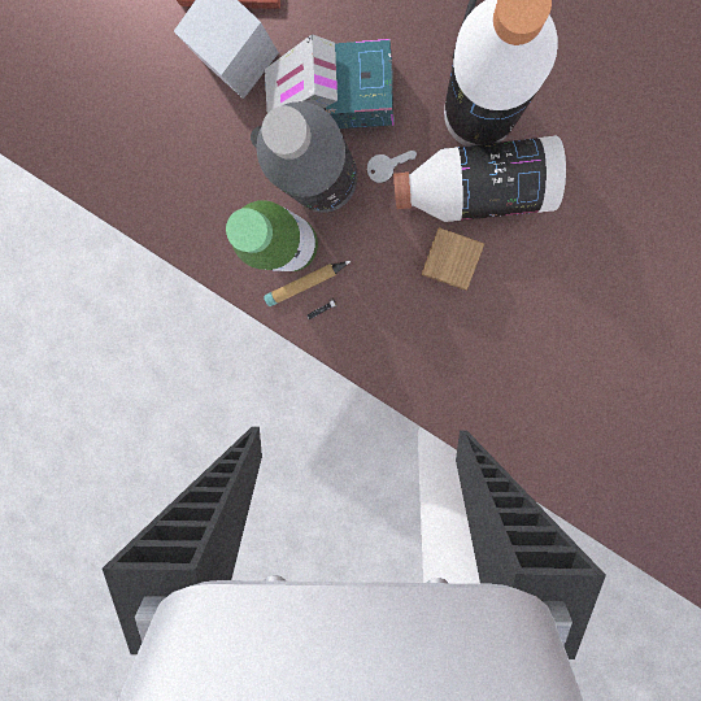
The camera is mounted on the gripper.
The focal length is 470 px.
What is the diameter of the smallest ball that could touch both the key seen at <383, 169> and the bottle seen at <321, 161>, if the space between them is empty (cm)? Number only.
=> 0.9
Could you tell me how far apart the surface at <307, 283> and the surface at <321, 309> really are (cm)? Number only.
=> 2.8
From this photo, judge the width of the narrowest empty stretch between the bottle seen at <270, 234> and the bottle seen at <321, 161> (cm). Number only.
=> 1.1
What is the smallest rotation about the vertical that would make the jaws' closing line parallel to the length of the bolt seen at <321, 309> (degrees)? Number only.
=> 30
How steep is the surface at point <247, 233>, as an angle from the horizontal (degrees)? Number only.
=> 0
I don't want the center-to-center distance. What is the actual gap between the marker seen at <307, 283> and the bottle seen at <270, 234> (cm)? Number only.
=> 0.7
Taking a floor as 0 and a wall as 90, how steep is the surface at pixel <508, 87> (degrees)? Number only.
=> 59
